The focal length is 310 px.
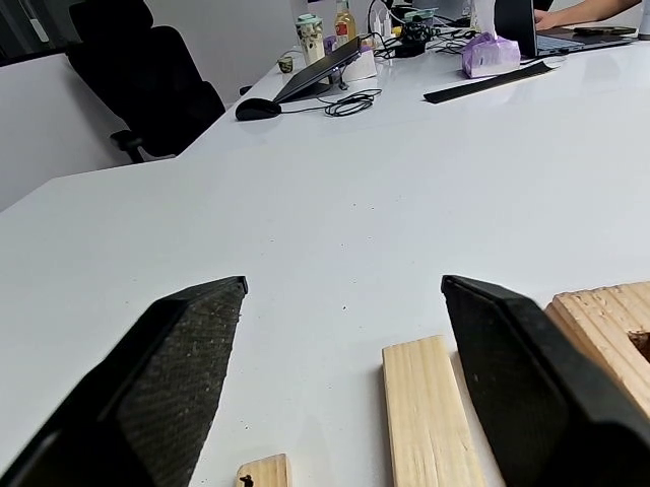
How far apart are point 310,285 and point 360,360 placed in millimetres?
84

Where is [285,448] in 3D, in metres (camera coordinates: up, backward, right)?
(-0.097, -0.162, -0.026)

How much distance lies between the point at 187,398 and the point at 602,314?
189 millimetres

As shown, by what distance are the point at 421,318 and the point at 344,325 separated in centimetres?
5.4

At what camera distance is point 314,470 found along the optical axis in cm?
15.2

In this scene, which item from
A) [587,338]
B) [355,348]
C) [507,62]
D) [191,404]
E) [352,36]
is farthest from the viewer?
[352,36]

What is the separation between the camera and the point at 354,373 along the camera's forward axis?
0.189m

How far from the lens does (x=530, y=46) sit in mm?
699

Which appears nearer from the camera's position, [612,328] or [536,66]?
[612,328]

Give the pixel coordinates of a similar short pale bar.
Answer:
(264, 473)

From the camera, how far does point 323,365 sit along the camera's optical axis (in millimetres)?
197

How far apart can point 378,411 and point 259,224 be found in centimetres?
24.7

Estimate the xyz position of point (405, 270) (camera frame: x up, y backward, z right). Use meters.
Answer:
(-0.006, -0.253, 0.058)

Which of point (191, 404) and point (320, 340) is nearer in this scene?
point (191, 404)

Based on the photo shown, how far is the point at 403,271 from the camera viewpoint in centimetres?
25.2

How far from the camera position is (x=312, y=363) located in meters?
0.199

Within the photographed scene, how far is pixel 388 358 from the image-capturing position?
165mm

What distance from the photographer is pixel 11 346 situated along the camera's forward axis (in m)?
0.260
